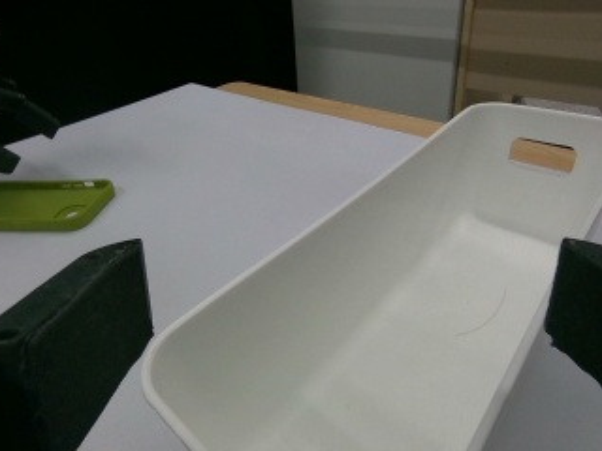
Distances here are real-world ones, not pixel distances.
The distance from the spot at <296, 83> to the spot at <497, 203> is 152.7 cm.
Measured from the camera, the spot at <296, 433> is 19.8 cm away.
In the depth comparison of the spot at <332, 245> and the spot at <170, 203>, the closer one is the spot at <332, 245>.
In this image, the spot at <296, 83> is behind the spot at <497, 203> by roughly 140.4 cm.
By my estimate, the spot at <435, 350> is 22.8 cm from the camera.
The spot at <237, 203> is at a depth of 38.4 cm.
The vector from the spot at <332, 245> to the spot at <170, 203> has a length of 24.8 cm.
